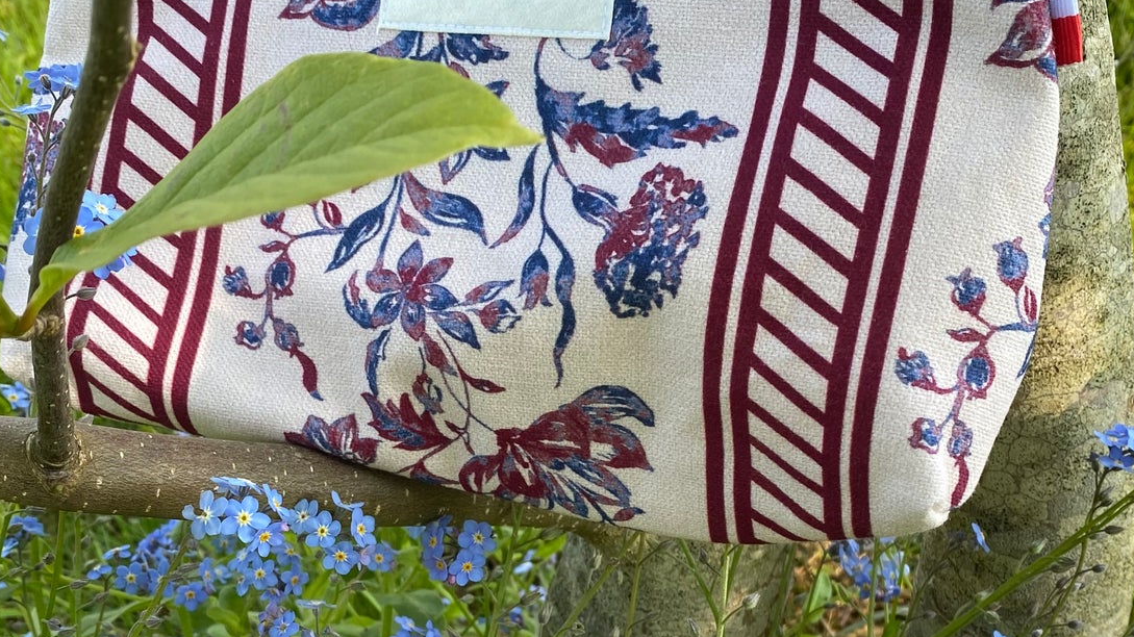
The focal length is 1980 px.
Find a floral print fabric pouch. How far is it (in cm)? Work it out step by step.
Position in the image: (681, 132)
Edge pixels: (39, 132), (1072, 52)
Size in the image = √((1072 − 39)² + (132 − 52)²) = 1036 px
Physical size ≈ 25.5 cm
Depth = focal length × physical size ÷ size in the image = 1980 × 25.5 ÷ 1036 = 48.7 cm
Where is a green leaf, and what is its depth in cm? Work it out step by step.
Position in the image: (301, 150)
Edge pixels: (36, 282), (474, 81)
Size in the image = √((474 − 36)² + (282 − 81)²) = 482 px
Physical size ≈ 7.5 cm
Depth = focal length × physical size ÷ size in the image = 1980 × 7.5 ÷ 482 = 30.8 cm
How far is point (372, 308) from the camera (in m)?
0.509
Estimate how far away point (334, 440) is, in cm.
52.5
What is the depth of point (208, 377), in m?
0.528
